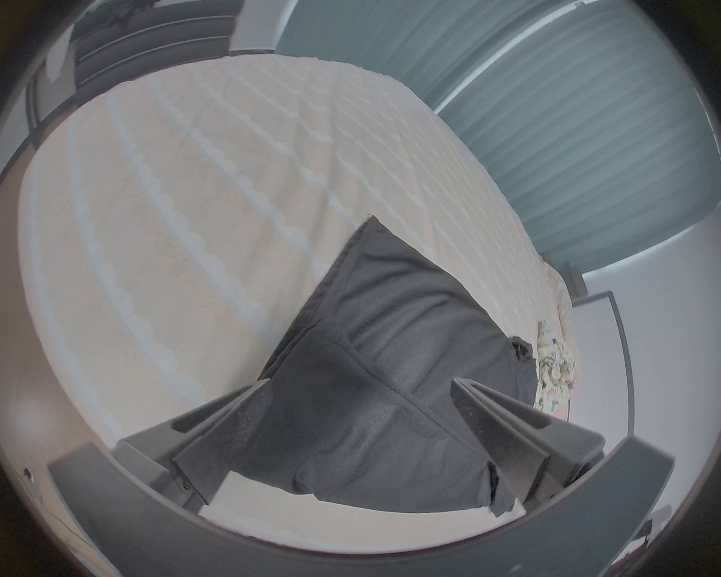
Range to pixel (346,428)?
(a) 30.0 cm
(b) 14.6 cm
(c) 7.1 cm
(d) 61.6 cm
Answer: (b) 14.6 cm
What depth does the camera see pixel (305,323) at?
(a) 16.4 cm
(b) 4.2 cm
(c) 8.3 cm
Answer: (a) 16.4 cm
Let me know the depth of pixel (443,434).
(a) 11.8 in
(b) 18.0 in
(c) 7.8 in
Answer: (c) 7.8 in
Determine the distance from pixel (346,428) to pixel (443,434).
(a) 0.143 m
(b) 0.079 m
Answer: (a) 0.143 m
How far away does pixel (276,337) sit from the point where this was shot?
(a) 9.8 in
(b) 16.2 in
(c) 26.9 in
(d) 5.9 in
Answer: (d) 5.9 in
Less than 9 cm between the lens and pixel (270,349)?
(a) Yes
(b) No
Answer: (b) No
